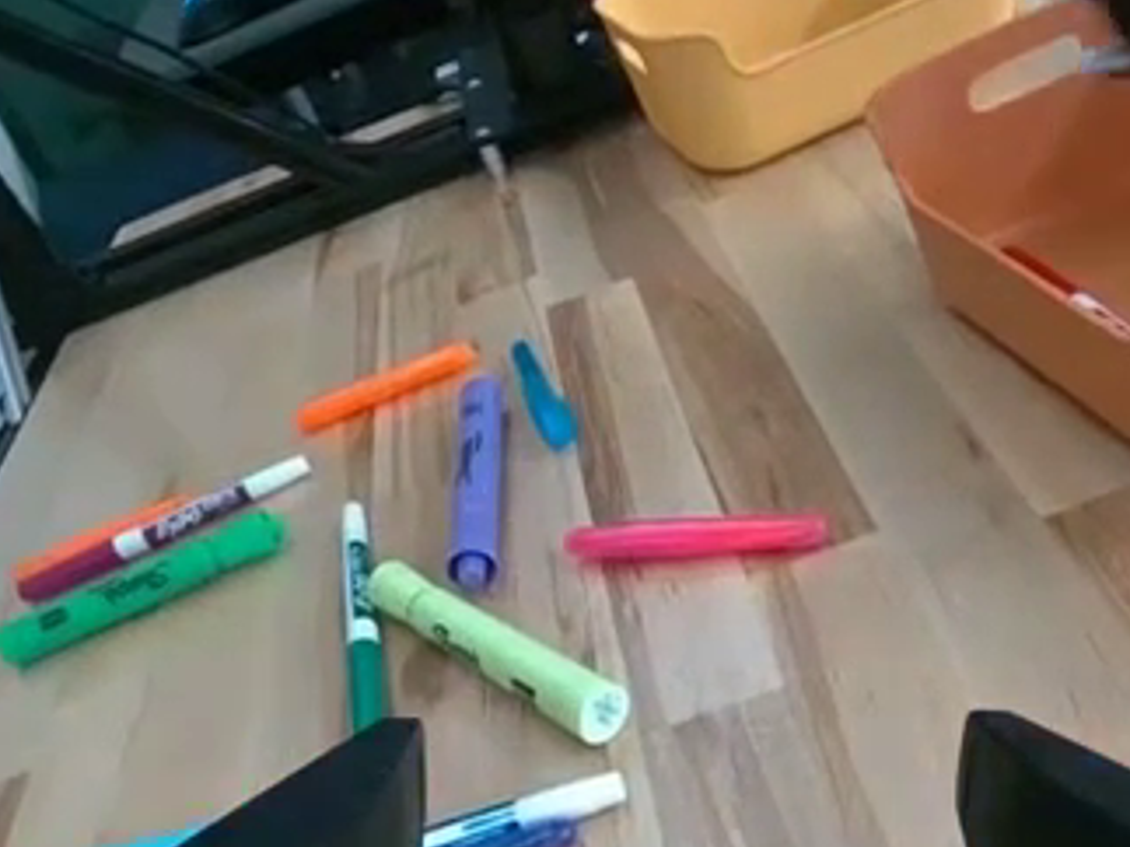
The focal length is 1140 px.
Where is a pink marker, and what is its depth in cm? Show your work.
Pixel: (697, 537)
Edge pixels: (564, 545), (826, 529)
Span in the image = √((826 - 564)² + (545 - 529)²) = 262 px
True span ≈ 8.9 cm
Depth = focal length · true span / span in the image = 1140 · 8.9 / 262 = 38.7 cm
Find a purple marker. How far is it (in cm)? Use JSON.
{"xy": [477, 477], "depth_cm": 42.9}
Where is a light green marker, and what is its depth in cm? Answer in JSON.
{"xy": [495, 649], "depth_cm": 35.2}
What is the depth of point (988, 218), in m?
0.443
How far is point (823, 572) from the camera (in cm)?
35.2
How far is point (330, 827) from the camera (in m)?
0.080
